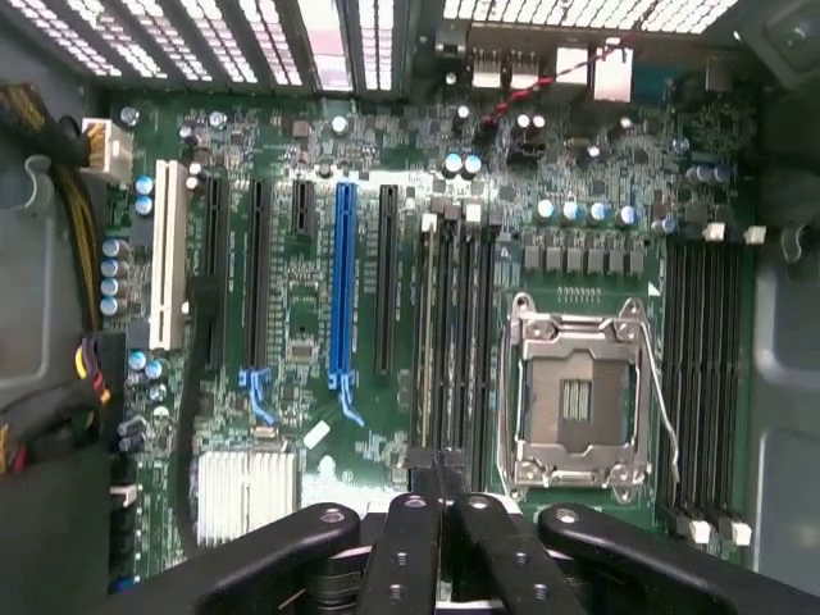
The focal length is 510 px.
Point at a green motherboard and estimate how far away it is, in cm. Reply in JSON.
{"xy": [283, 154], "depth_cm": 24.5}
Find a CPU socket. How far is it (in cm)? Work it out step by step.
Location: (573, 372)
Endpoints: (573, 486), (576, 316)
Span in the image = sqrt((576 - 573)**2 + (486 - 316)**2) = 170 px
Actual span ~ 8.4 cm
Distance from the camera = focal length * actual span / span in the image = 510 * 8.4 / 170 = 25.2 cm
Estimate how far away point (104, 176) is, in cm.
22.6
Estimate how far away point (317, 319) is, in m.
0.246
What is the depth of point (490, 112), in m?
0.248
